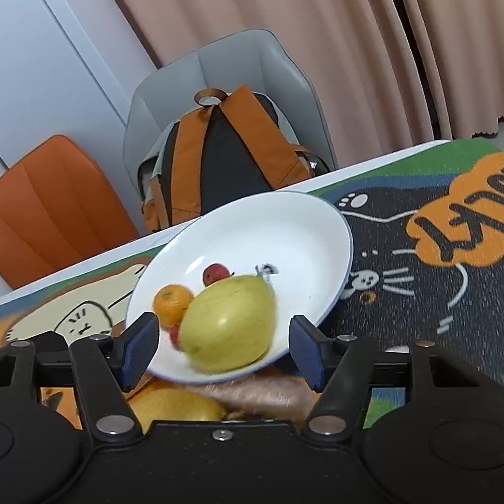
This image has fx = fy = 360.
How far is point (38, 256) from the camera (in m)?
1.05
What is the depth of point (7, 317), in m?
0.55
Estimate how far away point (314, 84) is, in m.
1.32
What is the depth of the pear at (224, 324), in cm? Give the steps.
Actual span ~ 6.9 cm
Edge pixels: (178, 336), (276, 312)
Span in pixels = sqrt((276 - 178)**2 + (336 - 312)**2) = 101 px
Distance from the camera = focal length * actual span / span in pixels = 360 * 6.9 / 101 = 24.6 cm
